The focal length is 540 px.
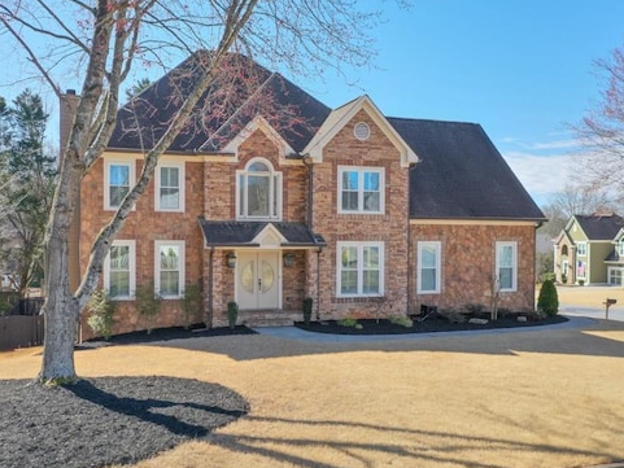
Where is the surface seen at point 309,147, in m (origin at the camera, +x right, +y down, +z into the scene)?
(-0.09, -2.84, 17.77)

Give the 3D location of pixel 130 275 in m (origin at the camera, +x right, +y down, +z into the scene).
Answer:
(-5.70, 1.30, 16.82)

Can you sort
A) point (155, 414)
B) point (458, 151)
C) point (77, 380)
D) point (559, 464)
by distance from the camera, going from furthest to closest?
point (458, 151), point (77, 380), point (155, 414), point (559, 464)

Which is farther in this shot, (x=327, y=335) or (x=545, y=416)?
(x=327, y=335)

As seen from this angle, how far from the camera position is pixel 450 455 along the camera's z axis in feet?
20.1

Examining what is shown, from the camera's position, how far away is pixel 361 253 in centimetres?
1855

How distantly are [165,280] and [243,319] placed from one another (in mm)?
2801

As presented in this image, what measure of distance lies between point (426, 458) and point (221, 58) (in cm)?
673

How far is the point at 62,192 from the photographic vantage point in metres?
8.64

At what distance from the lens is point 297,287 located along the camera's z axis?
18.3 meters

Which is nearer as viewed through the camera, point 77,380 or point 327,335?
point 77,380

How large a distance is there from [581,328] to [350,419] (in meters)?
14.2

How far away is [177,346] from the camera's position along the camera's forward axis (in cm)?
1390

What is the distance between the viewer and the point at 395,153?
735 inches

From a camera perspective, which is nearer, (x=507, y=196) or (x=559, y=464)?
(x=559, y=464)

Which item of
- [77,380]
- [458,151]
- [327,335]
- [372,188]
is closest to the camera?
[77,380]

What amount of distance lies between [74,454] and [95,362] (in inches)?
253

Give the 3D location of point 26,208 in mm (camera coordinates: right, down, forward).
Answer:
(-16438, -1492, 30901)

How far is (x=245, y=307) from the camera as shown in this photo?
17790 millimetres

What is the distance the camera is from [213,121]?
63.3 ft

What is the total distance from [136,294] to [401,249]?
29.4ft

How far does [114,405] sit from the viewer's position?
755 cm

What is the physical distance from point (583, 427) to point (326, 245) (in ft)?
35.9
